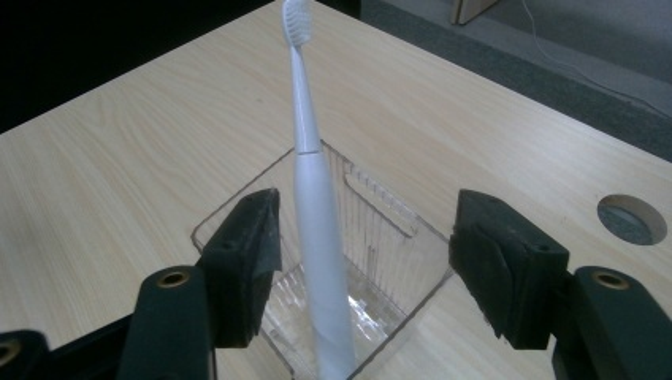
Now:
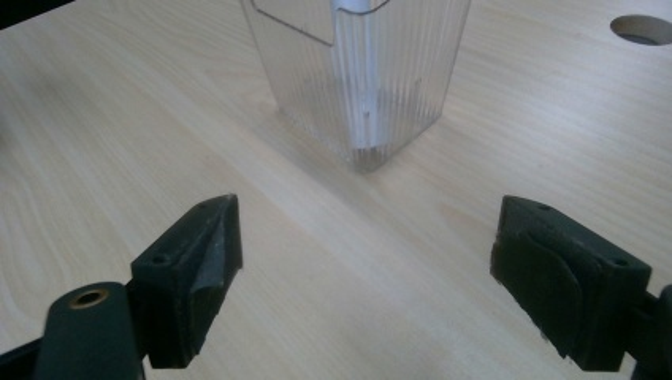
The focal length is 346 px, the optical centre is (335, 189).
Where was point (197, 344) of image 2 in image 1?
on the gripper
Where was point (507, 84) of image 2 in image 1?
hidden
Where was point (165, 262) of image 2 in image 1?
on the gripper
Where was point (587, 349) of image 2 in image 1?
on the gripper
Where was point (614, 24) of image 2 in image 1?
[602, 203]
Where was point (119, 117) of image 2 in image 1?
[95, 288]
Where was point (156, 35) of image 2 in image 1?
[140, 167]
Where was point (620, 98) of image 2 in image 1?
hidden
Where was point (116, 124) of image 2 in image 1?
[92, 298]
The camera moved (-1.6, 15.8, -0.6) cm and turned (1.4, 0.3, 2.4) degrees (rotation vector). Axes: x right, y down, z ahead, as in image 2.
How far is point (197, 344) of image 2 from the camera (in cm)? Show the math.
In image 1: it moves with the camera, so can't triangulate
Depth ≈ 7.1 cm
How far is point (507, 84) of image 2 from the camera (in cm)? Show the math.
In image 1: hidden, so can't triangulate
Depth ≈ 26.5 cm
